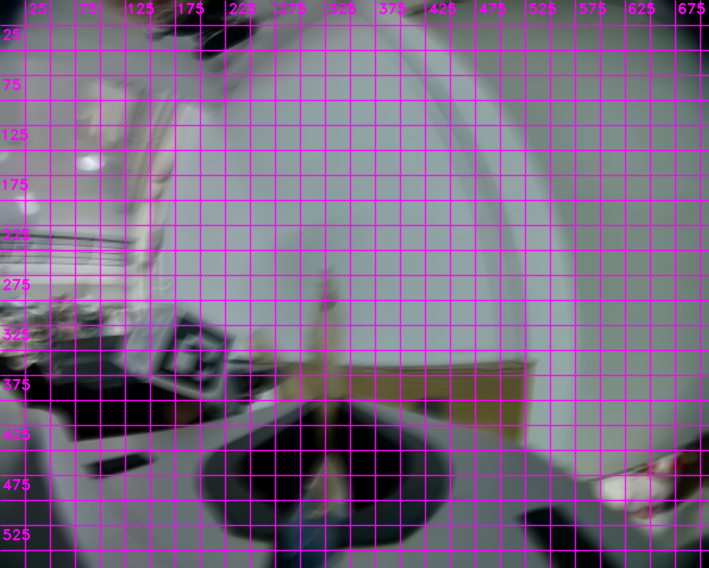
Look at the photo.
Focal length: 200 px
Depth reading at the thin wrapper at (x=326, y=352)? 9.2 cm
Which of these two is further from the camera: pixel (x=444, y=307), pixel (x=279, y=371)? pixel (x=444, y=307)
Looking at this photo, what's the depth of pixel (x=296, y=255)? 53.2 cm
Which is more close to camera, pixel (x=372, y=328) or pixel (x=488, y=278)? pixel (x=488, y=278)
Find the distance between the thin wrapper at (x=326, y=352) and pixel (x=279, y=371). 19.2 cm
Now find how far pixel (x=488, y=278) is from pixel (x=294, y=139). 69.5 cm
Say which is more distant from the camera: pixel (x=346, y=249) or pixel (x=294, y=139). pixel (x=294, y=139)
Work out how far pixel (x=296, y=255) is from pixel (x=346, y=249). 15.8 cm
